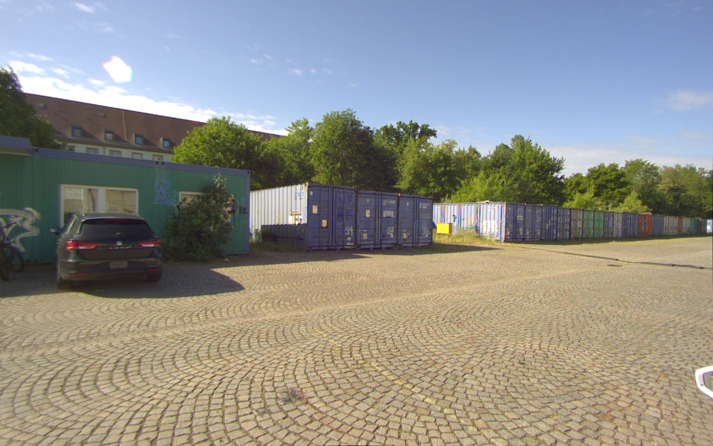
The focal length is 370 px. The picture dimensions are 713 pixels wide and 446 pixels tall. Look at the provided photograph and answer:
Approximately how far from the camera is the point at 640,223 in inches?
1662

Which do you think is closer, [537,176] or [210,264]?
[210,264]

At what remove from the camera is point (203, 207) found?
11552 mm

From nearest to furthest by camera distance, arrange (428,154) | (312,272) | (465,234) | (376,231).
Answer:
1. (312,272)
2. (376,231)
3. (465,234)
4. (428,154)

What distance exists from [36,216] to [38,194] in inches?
22.1

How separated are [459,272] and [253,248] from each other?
7714mm

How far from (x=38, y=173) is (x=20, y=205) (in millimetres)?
900

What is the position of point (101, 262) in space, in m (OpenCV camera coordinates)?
(-4.67, 0.64, 6.61)

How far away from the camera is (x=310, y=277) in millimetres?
8651

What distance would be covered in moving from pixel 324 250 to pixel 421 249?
172 inches

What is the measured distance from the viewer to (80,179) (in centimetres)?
1031

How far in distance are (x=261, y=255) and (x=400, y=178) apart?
40.6m

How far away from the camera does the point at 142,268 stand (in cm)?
703

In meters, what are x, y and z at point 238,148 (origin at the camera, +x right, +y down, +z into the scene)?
(-10.14, -6.26, 30.84)

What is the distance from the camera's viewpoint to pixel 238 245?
1335 cm

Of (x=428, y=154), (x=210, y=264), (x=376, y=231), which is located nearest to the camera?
(x=210, y=264)

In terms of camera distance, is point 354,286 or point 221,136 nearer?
point 354,286

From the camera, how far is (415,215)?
18.6m

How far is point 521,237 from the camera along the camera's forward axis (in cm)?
2542

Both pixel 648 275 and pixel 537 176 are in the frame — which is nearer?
pixel 648 275

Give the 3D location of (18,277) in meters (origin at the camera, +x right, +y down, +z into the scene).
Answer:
(-6.88, 1.01, 7.39)

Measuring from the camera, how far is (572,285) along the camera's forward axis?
27.6ft

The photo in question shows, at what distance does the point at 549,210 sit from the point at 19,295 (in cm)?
2993
